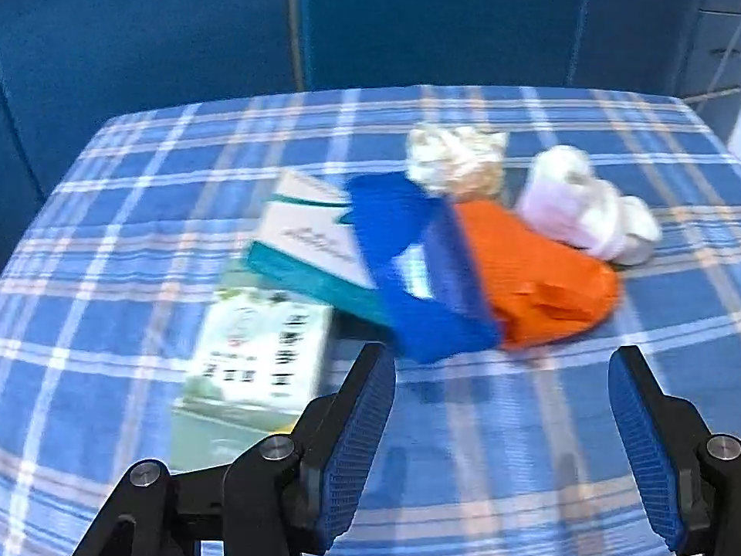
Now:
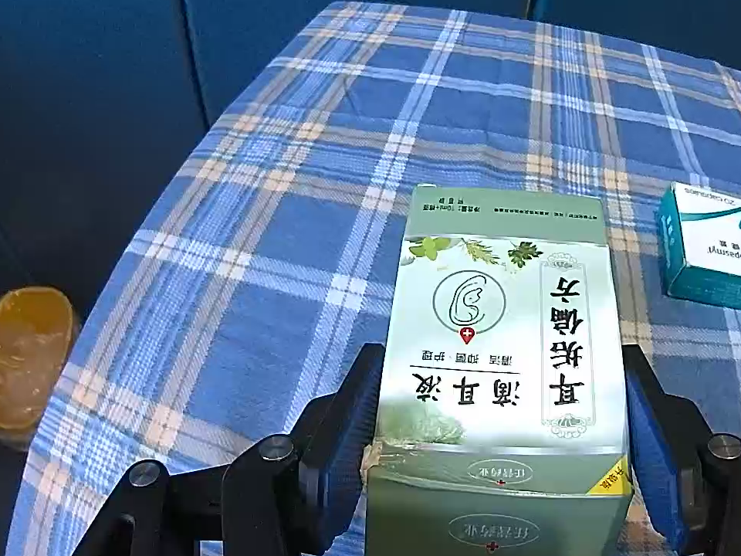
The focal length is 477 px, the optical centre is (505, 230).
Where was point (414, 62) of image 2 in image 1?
[140, 167]
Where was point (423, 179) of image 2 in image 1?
[112, 270]
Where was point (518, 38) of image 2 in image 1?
[229, 120]
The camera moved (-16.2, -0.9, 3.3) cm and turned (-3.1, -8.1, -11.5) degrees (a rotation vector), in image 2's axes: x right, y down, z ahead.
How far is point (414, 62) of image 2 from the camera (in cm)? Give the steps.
Same point in image 1: (140, 167)
Lens distortion: too large to triangulate
Estimated depth ≈ 28.0 cm
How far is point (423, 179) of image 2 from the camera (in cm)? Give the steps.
Same point in image 1: (112, 270)
Lens distortion: too large to triangulate
Estimated depth ≈ 20.7 cm
